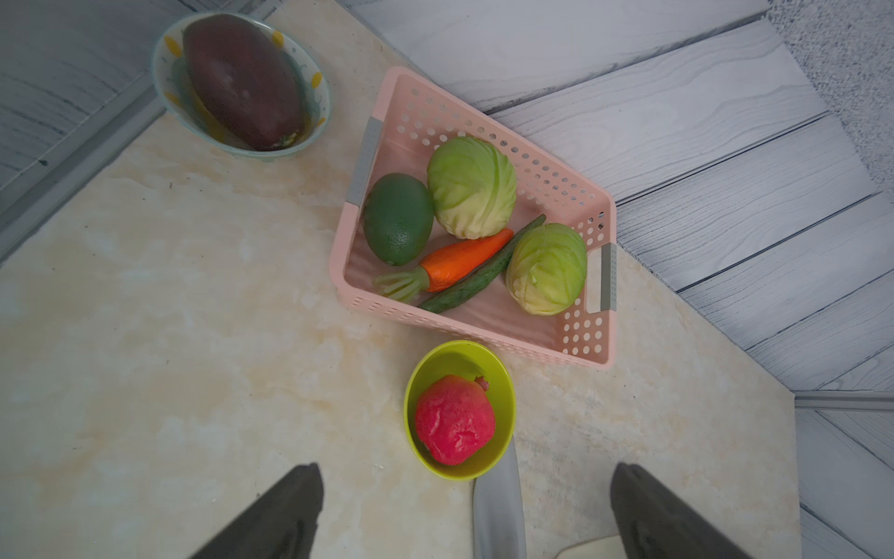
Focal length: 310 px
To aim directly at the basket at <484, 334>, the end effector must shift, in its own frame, down.
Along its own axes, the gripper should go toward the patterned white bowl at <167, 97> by 0.205 m to the left and 0.103 m up.
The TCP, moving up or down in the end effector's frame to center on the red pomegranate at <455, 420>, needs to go 0.111 m down.
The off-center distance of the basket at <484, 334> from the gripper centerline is 0.026 m to the right.
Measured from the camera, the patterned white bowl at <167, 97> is 0.222 m away.
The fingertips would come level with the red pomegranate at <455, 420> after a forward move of 0.117 m.
